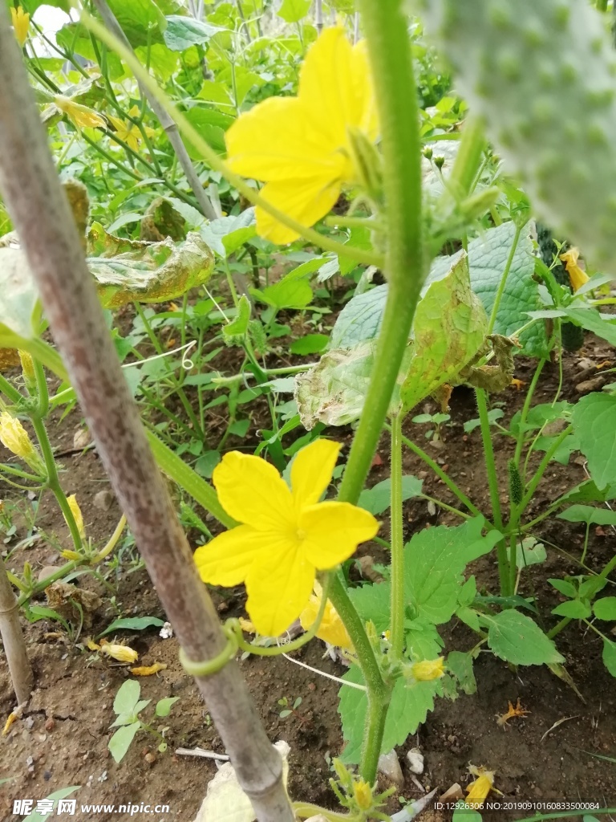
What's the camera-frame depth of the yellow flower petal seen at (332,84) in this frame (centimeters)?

18.8 cm

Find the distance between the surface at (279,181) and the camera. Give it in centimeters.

19.9 cm

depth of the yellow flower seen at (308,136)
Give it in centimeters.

19.2 cm

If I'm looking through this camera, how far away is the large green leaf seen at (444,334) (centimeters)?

28.2 cm

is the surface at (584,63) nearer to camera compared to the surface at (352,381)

Yes

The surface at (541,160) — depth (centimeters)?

15.7 cm

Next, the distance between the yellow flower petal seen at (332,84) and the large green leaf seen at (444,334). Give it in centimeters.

11.4 cm

